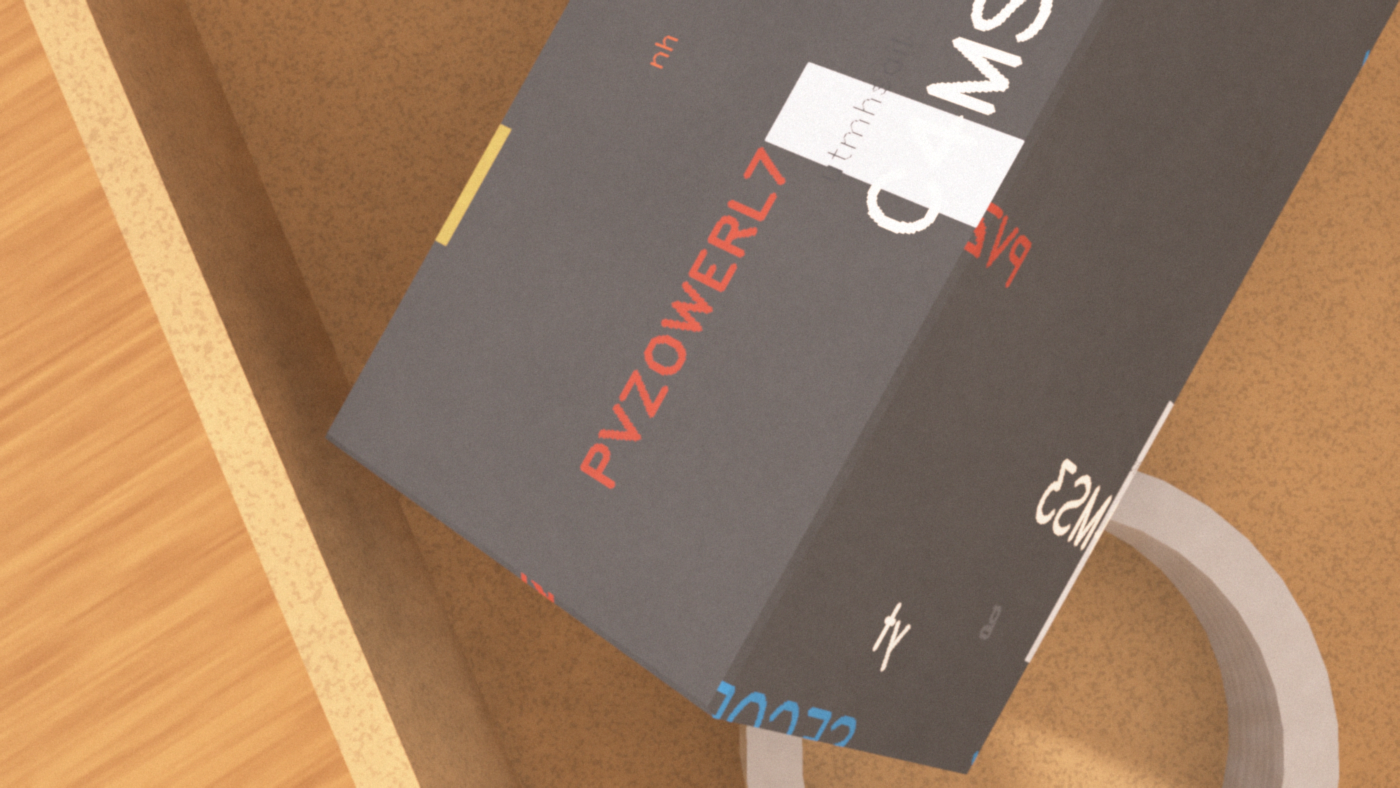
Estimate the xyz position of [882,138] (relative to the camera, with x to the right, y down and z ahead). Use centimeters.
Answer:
(2.0, -2.8, 16.8)

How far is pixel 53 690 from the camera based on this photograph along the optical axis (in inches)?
10.45

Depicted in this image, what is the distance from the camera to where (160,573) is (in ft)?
0.876

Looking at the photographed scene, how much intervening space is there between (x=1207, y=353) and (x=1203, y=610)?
0.147 feet

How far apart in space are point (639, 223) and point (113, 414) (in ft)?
0.429

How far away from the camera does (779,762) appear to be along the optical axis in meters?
0.241

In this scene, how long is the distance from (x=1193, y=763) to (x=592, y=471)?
0.144m

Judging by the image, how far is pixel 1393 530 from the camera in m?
0.269

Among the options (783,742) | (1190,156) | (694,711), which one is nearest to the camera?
(1190,156)

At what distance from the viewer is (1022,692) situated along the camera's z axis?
0.266 m

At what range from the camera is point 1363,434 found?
10.64 inches

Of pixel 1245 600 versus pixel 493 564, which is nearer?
pixel 1245 600

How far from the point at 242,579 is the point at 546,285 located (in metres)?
0.111

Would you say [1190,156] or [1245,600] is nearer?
[1190,156]

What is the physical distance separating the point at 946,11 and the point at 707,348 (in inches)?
1.78

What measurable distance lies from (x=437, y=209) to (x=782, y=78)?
0.107 meters

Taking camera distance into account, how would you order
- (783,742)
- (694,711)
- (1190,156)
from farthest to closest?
(694,711), (783,742), (1190,156)

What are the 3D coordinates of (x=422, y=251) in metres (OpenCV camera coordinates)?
(-0.048, -0.025, 0.269)

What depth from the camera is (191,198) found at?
8.20 inches

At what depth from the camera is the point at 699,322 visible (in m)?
0.173

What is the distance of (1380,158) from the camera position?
0.273 m

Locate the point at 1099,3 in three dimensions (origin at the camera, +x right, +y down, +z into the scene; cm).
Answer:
(4.1, -4.0, 15.9)

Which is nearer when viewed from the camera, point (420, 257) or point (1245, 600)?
point (1245, 600)
